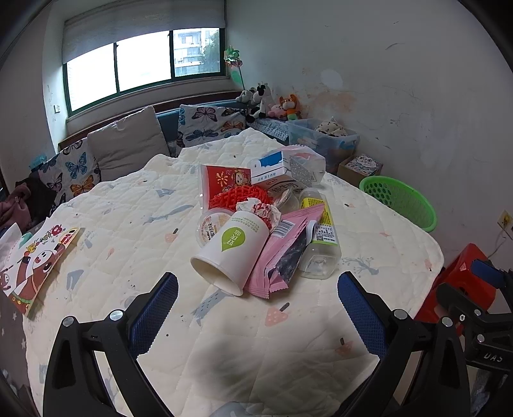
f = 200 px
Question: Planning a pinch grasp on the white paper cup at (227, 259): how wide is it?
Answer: Approximately 5.3 cm.

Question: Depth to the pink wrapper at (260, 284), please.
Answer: Approximately 19.9 cm.

